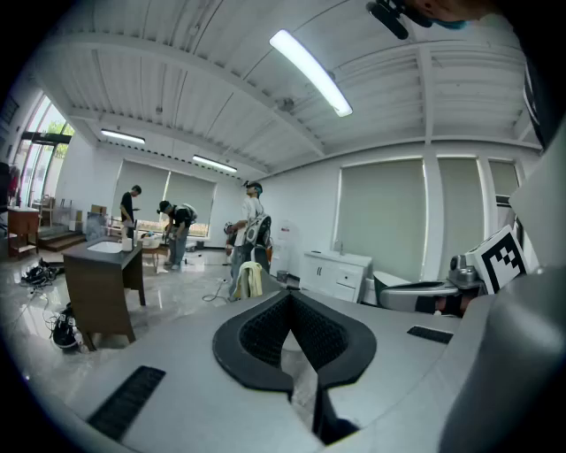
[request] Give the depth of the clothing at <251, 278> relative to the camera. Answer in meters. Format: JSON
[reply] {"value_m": 0.87}
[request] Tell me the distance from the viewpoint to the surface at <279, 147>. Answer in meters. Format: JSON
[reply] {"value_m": 2.65}
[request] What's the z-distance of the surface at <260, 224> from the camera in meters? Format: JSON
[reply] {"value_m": 1.54}
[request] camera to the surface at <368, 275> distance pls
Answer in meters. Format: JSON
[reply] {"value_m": 1.95}
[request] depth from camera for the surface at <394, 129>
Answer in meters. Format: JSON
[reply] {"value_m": 1.47}
